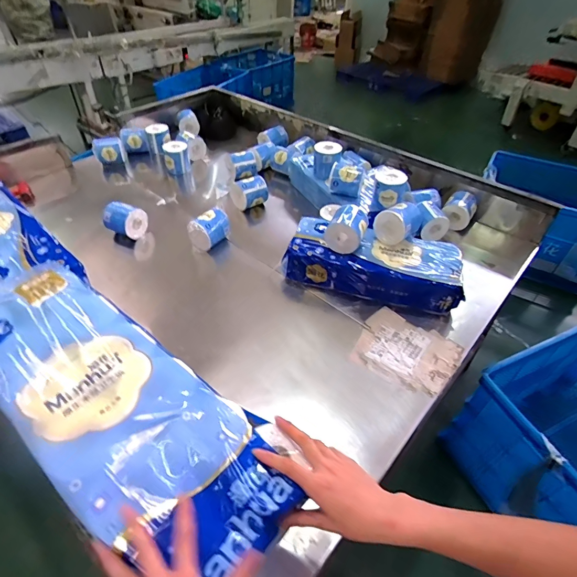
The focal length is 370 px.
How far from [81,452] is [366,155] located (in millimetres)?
1448

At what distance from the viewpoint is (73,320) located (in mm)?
610

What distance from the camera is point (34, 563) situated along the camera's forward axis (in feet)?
4.226

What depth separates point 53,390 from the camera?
50.6 cm

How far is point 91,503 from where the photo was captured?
16.32 inches

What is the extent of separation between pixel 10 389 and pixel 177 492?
0.938 feet

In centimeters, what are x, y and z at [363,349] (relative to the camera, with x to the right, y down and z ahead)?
(19.5, 15.8, 95.6)

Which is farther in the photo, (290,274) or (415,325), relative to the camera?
(290,274)

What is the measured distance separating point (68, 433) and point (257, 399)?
0.458m

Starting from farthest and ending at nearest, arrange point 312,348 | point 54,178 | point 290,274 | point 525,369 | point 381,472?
point 54,178
point 525,369
point 290,274
point 312,348
point 381,472

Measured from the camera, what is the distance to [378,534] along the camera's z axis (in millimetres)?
404

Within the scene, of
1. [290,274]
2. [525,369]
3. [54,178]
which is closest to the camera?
[290,274]

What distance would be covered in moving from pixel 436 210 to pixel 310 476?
1088 millimetres

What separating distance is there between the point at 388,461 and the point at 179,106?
1.806m

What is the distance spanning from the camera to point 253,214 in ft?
4.718

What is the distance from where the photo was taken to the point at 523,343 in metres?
1.815

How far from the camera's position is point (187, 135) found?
168.1 cm

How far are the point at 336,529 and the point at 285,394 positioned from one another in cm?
47.0

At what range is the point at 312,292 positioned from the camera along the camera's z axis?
1111 mm

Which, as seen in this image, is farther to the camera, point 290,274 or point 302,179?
point 302,179

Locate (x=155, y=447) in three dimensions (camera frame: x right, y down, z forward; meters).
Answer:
(-0.170, 0.202, 0.468)

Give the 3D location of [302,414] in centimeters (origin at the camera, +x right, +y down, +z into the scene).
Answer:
(3.4, 29.4, 85.4)

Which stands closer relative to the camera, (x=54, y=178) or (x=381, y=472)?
(x=381, y=472)
